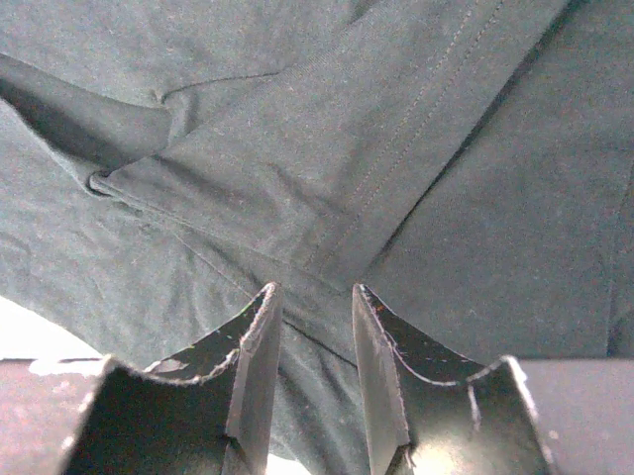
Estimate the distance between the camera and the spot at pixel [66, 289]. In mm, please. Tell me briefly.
That's 214 mm.
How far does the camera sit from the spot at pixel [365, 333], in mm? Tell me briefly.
I'd estimate 110 mm.
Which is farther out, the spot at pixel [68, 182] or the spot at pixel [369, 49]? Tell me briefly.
The spot at pixel [68, 182] sits farther back.
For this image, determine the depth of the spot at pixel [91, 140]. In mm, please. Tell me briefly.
About 184 mm from the camera.
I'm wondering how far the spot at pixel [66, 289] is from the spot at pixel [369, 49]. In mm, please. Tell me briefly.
I'd say 200 mm.
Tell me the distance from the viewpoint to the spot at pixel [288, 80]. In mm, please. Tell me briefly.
About 155 mm.
